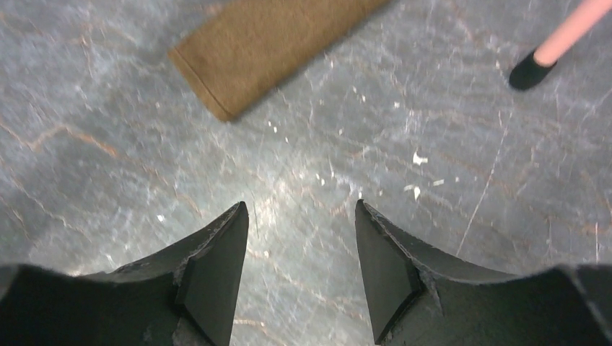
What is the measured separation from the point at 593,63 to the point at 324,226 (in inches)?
8.85

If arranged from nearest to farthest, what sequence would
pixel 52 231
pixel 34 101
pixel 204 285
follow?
pixel 204 285, pixel 52 231, pixel 34 101

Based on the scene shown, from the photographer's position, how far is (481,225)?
224 mm

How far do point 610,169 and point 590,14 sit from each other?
0.357 ft

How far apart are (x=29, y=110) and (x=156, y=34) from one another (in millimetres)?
166

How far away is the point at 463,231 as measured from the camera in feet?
0.74

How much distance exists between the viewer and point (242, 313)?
256 mm

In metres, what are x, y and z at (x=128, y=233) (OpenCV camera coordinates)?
(-0.163, 0.056, 0.288)

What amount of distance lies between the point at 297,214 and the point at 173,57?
0.17m

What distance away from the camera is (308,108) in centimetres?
26.2

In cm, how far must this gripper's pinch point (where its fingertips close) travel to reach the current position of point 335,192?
10.3

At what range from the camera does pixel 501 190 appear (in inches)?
8.79

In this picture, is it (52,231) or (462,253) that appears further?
(52,231)

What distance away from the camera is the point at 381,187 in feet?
0.79

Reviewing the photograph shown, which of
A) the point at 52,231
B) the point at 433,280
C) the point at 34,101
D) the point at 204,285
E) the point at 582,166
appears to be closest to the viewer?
the point at 433,280

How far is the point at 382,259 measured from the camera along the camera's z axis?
97mm

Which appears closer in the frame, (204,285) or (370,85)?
(204,285)

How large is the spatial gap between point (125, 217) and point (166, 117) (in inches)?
3.96

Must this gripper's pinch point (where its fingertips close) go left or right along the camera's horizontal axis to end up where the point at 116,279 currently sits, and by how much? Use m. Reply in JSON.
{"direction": "left", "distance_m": 0.034}

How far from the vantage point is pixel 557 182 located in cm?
21.6

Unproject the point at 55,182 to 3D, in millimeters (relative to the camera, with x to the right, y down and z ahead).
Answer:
(-252, 8, 313)

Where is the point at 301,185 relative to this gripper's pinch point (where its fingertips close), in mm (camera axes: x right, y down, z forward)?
(-1, -7, 107)

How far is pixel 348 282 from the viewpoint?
9.45 inches

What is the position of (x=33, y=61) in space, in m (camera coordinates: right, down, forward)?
(-0.295, -0.123, 0.337)

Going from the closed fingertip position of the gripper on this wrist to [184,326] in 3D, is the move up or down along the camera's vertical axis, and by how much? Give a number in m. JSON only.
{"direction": "down", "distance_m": 0.018}

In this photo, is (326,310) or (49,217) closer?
(326,310)

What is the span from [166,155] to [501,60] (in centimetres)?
28.9
